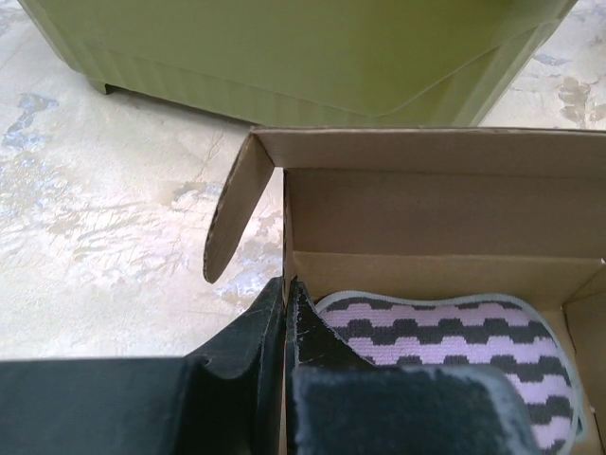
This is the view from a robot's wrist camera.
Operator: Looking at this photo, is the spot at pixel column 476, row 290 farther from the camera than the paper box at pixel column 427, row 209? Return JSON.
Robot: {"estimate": true}
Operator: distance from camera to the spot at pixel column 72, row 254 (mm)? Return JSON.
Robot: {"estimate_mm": 239}
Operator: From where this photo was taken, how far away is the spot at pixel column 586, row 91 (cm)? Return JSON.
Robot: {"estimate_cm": 33.7}
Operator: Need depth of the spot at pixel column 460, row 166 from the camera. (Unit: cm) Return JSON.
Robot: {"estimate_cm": 14.4}
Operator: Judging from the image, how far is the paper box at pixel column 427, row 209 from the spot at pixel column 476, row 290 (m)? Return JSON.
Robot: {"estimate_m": 0.082}
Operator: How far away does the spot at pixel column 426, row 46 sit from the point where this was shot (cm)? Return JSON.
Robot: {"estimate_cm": 17.3}
